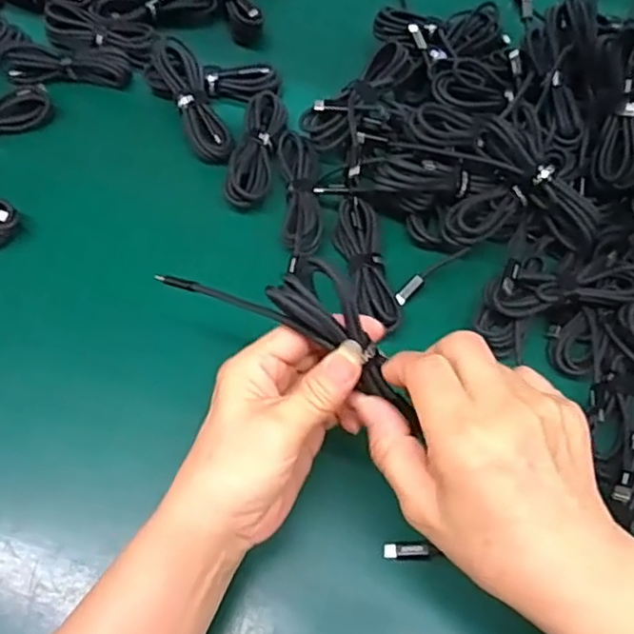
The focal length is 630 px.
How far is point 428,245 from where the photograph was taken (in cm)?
46.0

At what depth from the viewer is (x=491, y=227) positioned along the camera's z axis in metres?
0.437

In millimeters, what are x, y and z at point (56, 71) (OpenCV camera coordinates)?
(-223, -210, 537)

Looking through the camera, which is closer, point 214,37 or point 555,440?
point 555,440

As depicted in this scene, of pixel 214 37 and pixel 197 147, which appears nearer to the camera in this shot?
pixel 197 147

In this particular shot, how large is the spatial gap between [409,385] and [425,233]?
216 mm

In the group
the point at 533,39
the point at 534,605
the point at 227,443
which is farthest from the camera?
the point at 533,39

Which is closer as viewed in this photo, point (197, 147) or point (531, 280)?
point (531, 280)

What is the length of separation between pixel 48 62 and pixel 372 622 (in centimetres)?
49.4

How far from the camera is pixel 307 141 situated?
19.36 inches

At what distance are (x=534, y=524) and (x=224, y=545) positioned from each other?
141 mm

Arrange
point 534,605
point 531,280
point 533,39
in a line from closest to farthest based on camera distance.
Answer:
point 534,605 → point 531,280 → point 533,39

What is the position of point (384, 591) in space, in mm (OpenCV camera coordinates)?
(38, 157, 357)

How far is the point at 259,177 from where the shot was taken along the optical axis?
0.482m

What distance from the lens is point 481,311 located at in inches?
16.86

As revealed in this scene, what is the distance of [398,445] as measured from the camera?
270 mm

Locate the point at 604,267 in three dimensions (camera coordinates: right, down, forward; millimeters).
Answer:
(188, -33, 408)

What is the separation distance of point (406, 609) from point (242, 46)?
485 mm

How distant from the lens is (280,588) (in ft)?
1.167

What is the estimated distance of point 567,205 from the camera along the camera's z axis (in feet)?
1.386

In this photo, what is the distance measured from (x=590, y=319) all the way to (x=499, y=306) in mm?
66

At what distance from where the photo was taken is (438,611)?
1.154 feet

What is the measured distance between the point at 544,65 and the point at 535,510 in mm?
374
